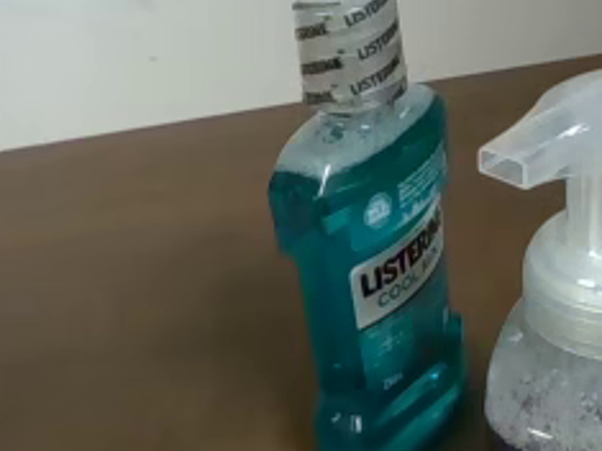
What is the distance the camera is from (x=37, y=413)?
374 mm

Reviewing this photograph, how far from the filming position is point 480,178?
0.494 m

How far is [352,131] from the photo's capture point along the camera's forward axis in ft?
0.829

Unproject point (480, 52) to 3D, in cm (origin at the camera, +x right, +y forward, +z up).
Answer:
(13.4, 61.9, 13.0)

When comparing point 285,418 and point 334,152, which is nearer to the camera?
point 334,152

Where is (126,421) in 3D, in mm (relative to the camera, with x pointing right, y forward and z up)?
(-75, 361, -84)

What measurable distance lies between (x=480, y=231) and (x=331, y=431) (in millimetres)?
179

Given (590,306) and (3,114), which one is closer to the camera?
(590,306)

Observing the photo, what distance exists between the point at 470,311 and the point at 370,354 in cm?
11.9

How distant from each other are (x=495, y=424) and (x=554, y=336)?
27 mm

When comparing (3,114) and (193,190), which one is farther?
(3,114)

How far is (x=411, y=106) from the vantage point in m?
0.264

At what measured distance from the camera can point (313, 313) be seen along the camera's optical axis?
0.281 meters

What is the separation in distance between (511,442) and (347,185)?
88 millimetres

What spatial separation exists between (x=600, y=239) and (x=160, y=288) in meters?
0.295

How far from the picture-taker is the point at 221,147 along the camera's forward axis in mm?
580

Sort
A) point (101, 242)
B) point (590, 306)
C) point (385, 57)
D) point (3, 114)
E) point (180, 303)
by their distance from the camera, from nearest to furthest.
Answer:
point (590, 306) < point (385, 57) < point (180, 303) < point (101, 242) < point (3, 114)

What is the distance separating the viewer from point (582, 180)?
0.600ft

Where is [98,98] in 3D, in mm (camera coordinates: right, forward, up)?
(-152, 617, 96)

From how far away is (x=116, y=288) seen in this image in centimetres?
45.0

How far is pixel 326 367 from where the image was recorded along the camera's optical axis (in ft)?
0.965

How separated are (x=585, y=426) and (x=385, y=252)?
0.301 feet

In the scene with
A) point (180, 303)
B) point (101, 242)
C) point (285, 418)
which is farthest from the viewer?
point (101, 242)
